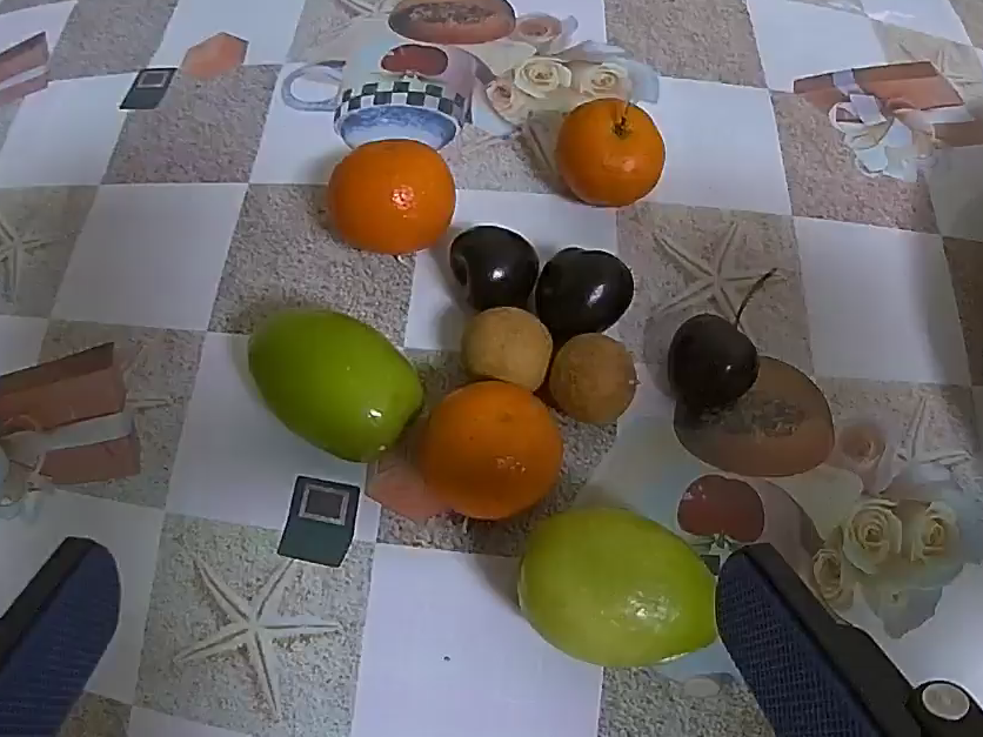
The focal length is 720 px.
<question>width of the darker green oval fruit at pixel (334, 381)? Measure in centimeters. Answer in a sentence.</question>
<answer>It measures about 3.6 cm.</answer>
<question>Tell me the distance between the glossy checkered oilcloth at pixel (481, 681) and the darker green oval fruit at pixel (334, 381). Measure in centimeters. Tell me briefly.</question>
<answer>Best guess: 9.1 cm.</answer>
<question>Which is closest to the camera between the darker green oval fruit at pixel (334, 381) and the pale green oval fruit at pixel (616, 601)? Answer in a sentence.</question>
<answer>The closer one is the pale green oval fruit.</answer>
